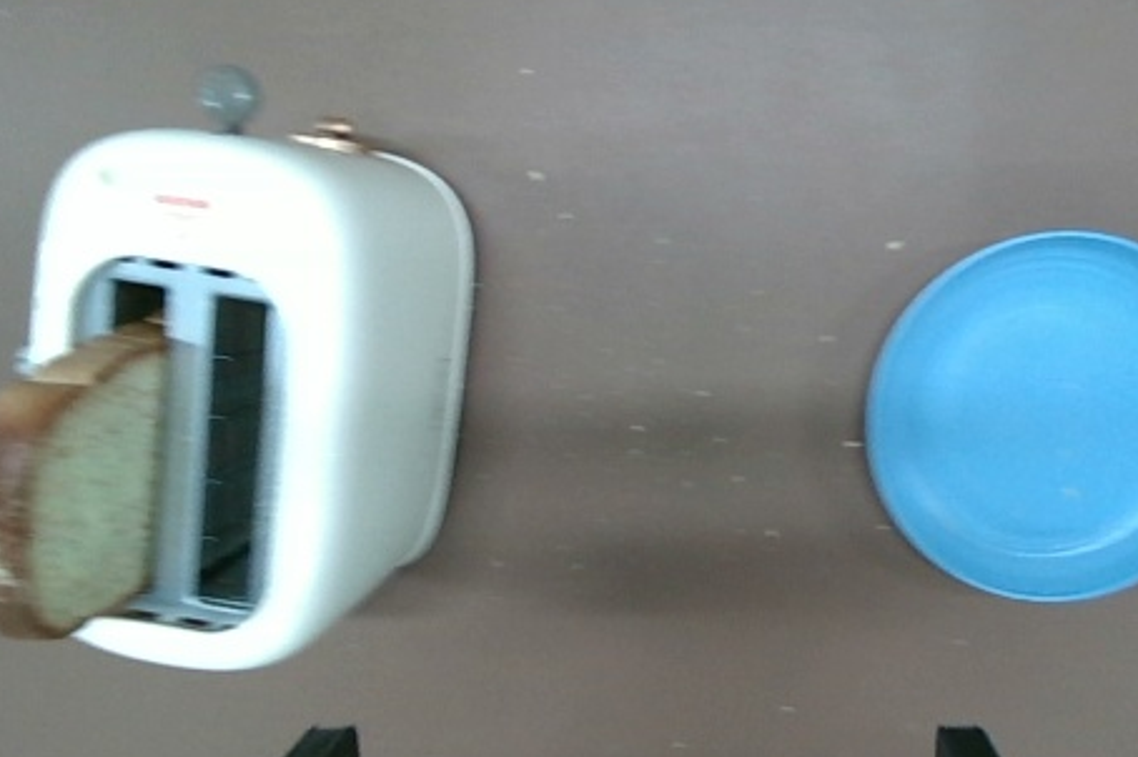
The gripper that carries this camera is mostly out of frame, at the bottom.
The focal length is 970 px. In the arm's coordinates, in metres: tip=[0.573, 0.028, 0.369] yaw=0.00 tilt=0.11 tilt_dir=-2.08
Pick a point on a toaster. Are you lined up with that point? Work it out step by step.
Toaster: pixel (299, 266)
Spot straight below the gripper: (729, 369)
Offset right in the image ≈ -0.161 m
Offset up in the image ≈ 0.069 m
Image right, in the arm's axes = (cos(yaw), sin(yaw)) = (cos(0.00), sin(0.00)) = (1.000, 0.000)
Image up, in the arm's axes = (-sin(yaw), cos(yaw)) = (0.000, 1.000)
Move = offset right × image right + offset up × image up = -0.161 × (1.000, 0.000) + 0.069 × (0.000, 1.000) = (-0.161, 0.069) m
Target = tip + move = (0.573, 0.028) + (-0.161, 0.069) = (0.412, 0.097) m
Length of the move = √((-0.161)² + 0.069²) = 0.175 m
Lined up (within 0.02 m)? 0.175 ≥ 0.02, so no
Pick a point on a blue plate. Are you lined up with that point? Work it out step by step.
Blue plate: pixel (1064, 399)
Spot straight below the gripper: (729, 369)
Offset right in the image ≈ 0.180 m
Offset up in the image ≈ -0.017 m
Image right, in the arm's axes = (cos(yaw), sin(yaw)) = (cos(0.00), sin(0.00)) = (1.000, 0.000)
Image up, in the arm's axes = (-sin(yaw), cos(yaw)) = (0.000, 1.000)
Move = offset right × image right + offset up × image up = 0.180 × (1.000, 0.000) + (-0.017) × (0.000, 1.000) = (0.180, -0.017) m
Target = tip + move = (0.573, 0.028) + (0.180, -0.017) = (0.753, 0.011) m
Length of the move = √(0.180² + (-0.017)²) = 0.181 m
Lined up (within 0.02 m)? 0.181 ≥ 0.02, so no
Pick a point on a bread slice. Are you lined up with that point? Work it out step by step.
Bread slice: pixel (61, 505)
Spot straight below the gripper: (729, 369)
Offset right in the image ≈ -0.227 m
Offset up in the image ≈ -0.009 m
Image right, in the arm's axes = (cos(yaw), sin(yaw)) = (cos(0.00), sin(0.00)) = (1.000, 0.000)
Image up, in the arm's axes = (-sin(yaw), cos(yaw)) = (0.000, 1.000)
Move = offset right × image right + offset up × image up = -0.227 × (1.000, 0.000) + (-0.009) × (0.000, 1.000) = (-0.227, -0.009) m
Target = tip + move = (0.573, 0.028) + (-0.227, -0.009) = (0.346, 0.019) m
Length of the move = √((-0.227)² + (-0.009)²) = 0.227 m
Lined up (within 0.02 m)? 0.227 ≥ 0.02, so no
